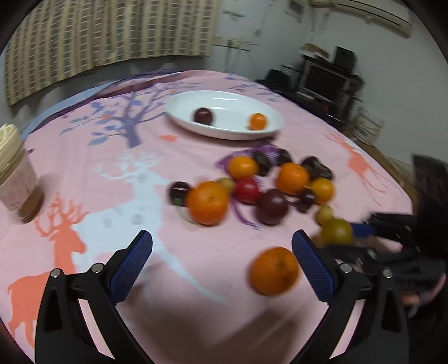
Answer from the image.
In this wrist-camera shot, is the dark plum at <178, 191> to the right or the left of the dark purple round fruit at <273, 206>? left
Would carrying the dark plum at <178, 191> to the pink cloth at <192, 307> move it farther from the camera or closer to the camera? closer
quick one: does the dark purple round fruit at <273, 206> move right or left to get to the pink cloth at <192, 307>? left
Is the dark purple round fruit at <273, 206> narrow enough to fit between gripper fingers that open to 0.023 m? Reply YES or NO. NO
